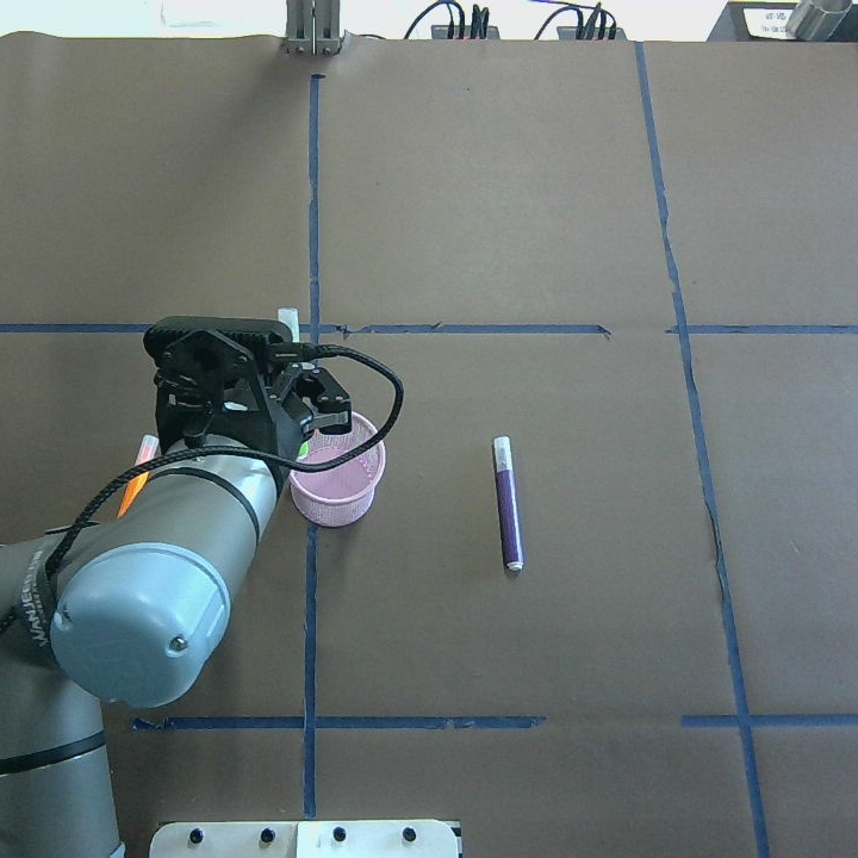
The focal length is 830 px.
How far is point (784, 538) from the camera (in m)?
0.821
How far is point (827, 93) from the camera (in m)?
1.021
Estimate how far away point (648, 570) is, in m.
0.810
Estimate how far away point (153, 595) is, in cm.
38.4
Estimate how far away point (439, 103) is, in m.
1.008
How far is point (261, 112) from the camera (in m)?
0.998
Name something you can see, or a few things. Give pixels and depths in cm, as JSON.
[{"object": "small steel cup", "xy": [812, 20], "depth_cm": 107.5}, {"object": "purple highlighter pen", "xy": [503, 447], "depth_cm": 85.1}, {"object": "aluminium frame post", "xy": [312, 28], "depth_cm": 99.2}]
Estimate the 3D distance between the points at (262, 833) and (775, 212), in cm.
85.6
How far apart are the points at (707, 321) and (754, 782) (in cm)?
46.1
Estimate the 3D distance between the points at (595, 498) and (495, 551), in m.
0.116
